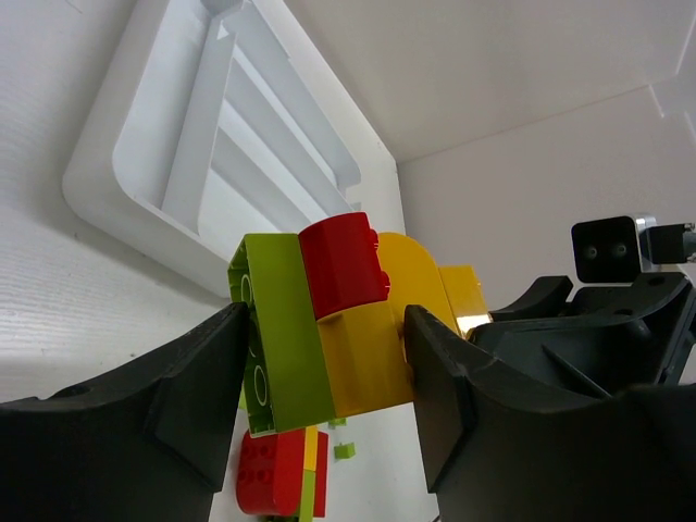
What is the distance between the camera and the spot at (x=109, y=66)?
A: 269 mm B: 157 mm C: 92 mm D: 460 mm
-> A
Along the viewing direction, how far away is the spot at (x=474, y=506)?
A: 76 mm B: 313 mm C: 154 mm
-> A
Along the camera's optical axis, how much farther is the spot at (x=516, y=294) than the spot at (x=676, y=338)?
A: 142 mm B: 294 mm C: 69 mm D: 608 mm
-> D
